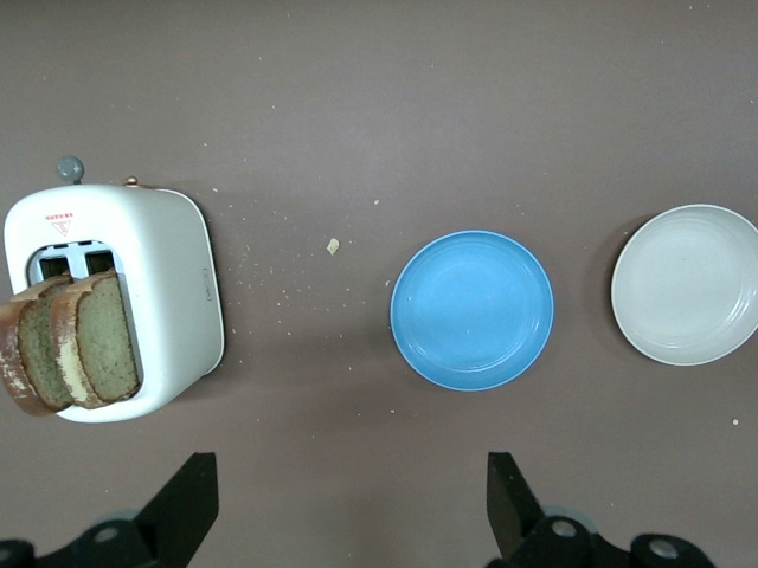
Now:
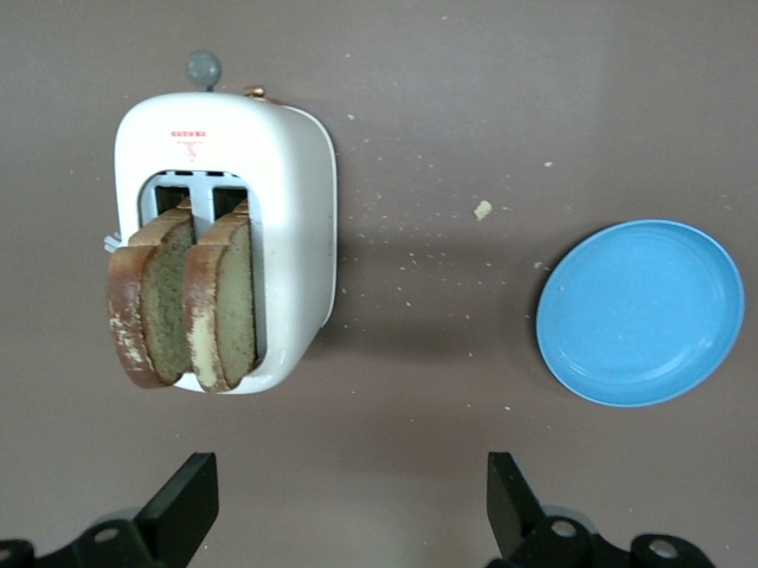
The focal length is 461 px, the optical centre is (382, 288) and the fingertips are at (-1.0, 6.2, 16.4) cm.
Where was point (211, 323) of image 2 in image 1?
[74, 347]
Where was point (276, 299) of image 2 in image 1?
[146, 332]
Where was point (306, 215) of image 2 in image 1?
[166, 266]
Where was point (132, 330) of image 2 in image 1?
[13, 363]
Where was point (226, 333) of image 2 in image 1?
[94, 357]
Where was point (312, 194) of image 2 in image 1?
[172, 250]
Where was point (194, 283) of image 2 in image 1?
[58, 319]
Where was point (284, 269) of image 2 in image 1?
[150, 307]
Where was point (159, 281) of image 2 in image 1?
[38, 326]
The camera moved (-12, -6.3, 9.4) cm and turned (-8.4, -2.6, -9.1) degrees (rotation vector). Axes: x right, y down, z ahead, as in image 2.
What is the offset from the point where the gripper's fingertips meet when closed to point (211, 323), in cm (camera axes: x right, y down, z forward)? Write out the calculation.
Same point in image 1: (74, 347)
Lens distortion: small
With the camera's turn undone = (74, 347) rotated by (8.4, 2.6, 9.1) degrees = (103, 232)
Shift in x = 103 − 211 = -108 px
Pixels from centre = 103 − 382 = -279 px
Depth = (focal length × move right − pixels from centre × move ahead) ÷ shift = (461 × (-12) − (-279) × 9.4) ÷ (-108) = (-5532 − (-2622.6)) ÷ (-108) = -2909.4 ÷ (-108) = 26.9 cm
Right of the camera = (x − centre x) × depth ÷ focal length = (211 − 382) × 26.9 ÷ 461 = -10.0 cm
Down from the camera = (y − centre y) × depth ÷ focal length = (323 − 288) × 26.9 ÷ 461 = 2.0 cm
From the fingertips = (right, down, depth) − fingertips = (-10.0, 2.0, 26.9) − (-1.0, 6.2, 16.4) = (-9.0, -4.2, 10.5) cm
Between the fingers? no
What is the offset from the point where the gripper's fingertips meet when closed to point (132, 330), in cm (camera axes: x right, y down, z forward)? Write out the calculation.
Same point in image 1: (13, 363)
Lens distortion: small
With the camera's turn undone = (13, 363) rotated by (8.4, 2.6, 9.1) degrees = (46, 238)
Shift in y = 238 − 330 = -92 px
Pixels from centre = 238 − 288 = -50 px
Depth = (focal length × move down − pixels from centre × move ahead) ÷ shift = (461 × (-6.3) − (-50) × 9.4) ÷ (-92) = (-2904.3 − (-470)) ÷ (-92) = -2434.3 ÷ (-92) = 26.5 cm
Right of the camera ≈ -14.6 cm
Down from the camera ≈ 2.4 cm
From the fingertips = (right, down, depth) − fingertips = (-14.6, 2.4, 26.5) − (-1.0, 6.2, 16.4) = (-13.6, -3.8, 10.1) cm
Between the fingers? no
